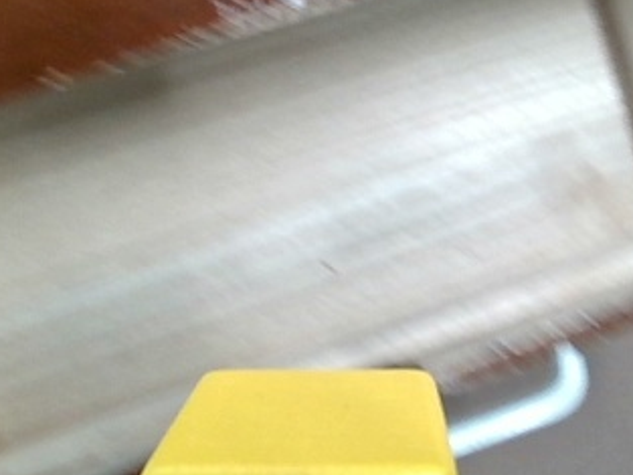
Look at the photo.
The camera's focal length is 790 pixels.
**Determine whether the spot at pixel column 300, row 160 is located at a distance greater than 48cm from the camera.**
Nope.

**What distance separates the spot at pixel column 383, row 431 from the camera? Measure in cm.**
Maybe 13.6cm.

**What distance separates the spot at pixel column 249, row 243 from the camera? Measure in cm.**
Close to 32.7cm.

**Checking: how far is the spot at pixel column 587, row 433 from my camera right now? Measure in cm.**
The depth is 45.1cm.

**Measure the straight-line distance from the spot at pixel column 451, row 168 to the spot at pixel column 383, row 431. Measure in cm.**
Estimated: 20.5cm.

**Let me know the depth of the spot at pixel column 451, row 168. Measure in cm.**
32.6cm or so.

